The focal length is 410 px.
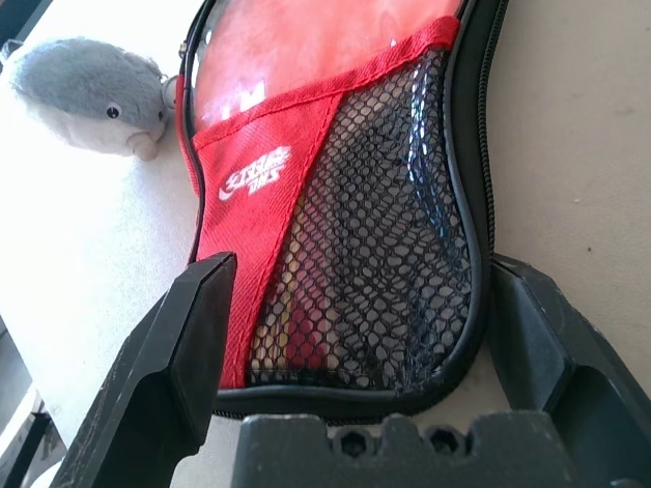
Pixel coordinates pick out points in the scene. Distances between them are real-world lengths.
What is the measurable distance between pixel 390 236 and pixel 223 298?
2.08 inches

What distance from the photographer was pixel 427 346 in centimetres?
10.6

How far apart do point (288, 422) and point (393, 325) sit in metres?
0.06

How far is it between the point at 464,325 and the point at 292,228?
65mm

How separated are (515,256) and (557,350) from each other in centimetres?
4.3

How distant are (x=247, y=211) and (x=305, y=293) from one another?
0.05 m

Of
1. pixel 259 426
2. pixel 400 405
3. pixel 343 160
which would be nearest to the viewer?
pixel 259 426

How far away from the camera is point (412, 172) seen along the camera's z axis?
0.13 meters

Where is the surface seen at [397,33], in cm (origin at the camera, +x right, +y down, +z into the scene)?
(2.8, -8.2, 15.9)

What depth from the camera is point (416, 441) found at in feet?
0.20

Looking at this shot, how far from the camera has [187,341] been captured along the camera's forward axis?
3.22 inches

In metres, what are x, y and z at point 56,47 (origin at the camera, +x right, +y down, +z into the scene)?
(-0.145, -0.106, 0.216)

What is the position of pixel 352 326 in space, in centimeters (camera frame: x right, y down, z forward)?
(0.8, 2.4, 11.7)

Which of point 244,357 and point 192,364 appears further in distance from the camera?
point 244,357

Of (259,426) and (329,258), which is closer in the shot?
(259,426)

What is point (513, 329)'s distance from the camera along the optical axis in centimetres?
9.5

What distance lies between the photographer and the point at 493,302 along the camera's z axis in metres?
0.11

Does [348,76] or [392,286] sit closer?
[392,286]

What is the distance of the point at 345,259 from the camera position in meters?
0.13

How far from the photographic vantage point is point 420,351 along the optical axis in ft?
0.35

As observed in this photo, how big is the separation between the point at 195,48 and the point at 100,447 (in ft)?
0.75

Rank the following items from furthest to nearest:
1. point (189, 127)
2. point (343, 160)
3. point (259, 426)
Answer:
point (189, 127)
point (343, 160)
point (259, 426)

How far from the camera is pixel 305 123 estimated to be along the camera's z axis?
0.539 ft
